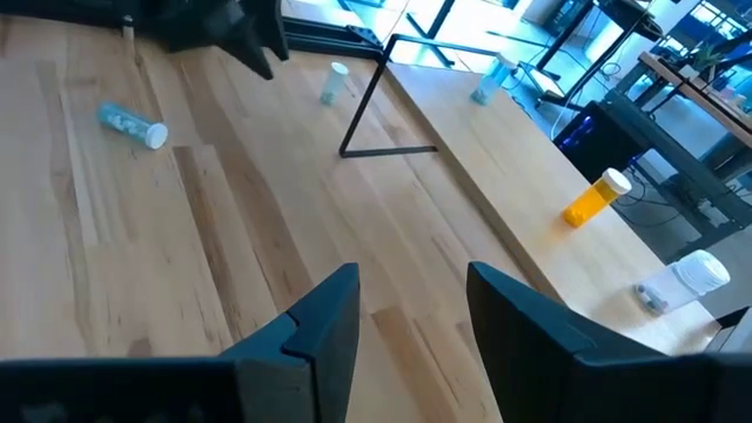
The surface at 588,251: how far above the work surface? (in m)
Its height is 0.146 m.
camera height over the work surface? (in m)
It's 0.333 m up.
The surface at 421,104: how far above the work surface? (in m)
Its height is 0.145 m.
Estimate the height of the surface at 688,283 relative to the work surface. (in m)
Its height is 0.187 m.
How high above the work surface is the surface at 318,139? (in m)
It's 0.000 m up.
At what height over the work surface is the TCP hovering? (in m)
The drop is 0.252 m.
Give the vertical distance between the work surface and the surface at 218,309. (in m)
It's 0.000 m up.
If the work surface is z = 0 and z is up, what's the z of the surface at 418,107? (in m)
Its height is 0.145 m.
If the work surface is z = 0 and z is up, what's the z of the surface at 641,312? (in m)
It's 0.146 m up.
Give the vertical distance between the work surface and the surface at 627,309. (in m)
It's 0.146 m up.
